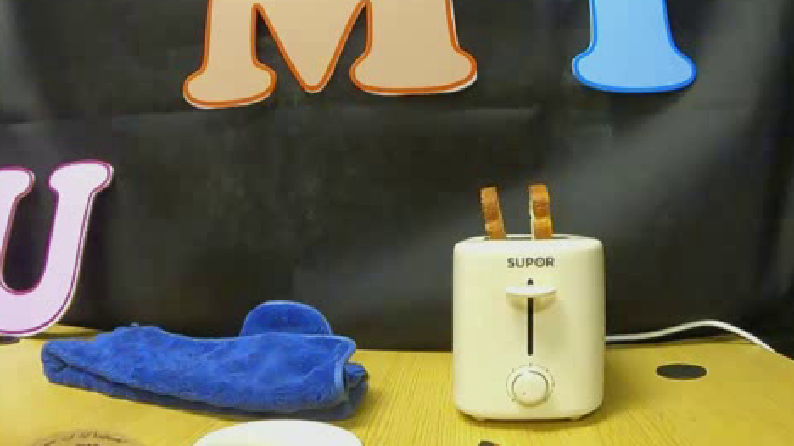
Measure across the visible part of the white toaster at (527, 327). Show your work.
Physical size ≈ 12.5 cm
Opposite edges: (452, 327), (603, 327)
Size in the image = 603 - 452 = 151 px
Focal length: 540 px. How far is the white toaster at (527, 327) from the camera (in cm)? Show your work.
Depth = focal length × physical size / size in the image = 540 × 12.5 / 151 = 44.7 cm
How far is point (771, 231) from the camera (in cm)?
61.7
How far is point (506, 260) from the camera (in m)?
0.425
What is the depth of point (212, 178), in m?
0.684
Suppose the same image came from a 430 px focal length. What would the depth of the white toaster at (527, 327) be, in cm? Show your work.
Depth = focal length × physical size / size in the image = 430 × 12.5 / 151 = 35.6 cm
